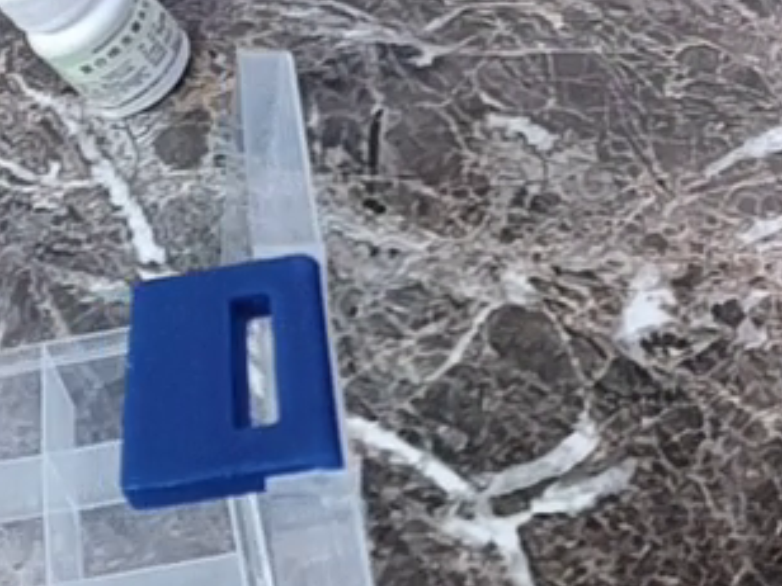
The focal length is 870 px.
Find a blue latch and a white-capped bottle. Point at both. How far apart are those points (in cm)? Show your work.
Blue latch: pixel (201, 437), depth: about 7.4 cm
White-capped bottle: pixel (82, 6), depth: about 17.4 cm
Offset in the image plane: about 9.5 cm
Depth offset = 17.4 - 7.4 = 10.0 cm
Straight-line distance = sqrt(offset in the image plane^2 + depth offset^2) = sqrt(9.5^2 + 10.0^2) = 13.8 cm
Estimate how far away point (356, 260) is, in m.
0.176
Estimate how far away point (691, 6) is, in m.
0.177
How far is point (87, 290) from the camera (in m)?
0.193
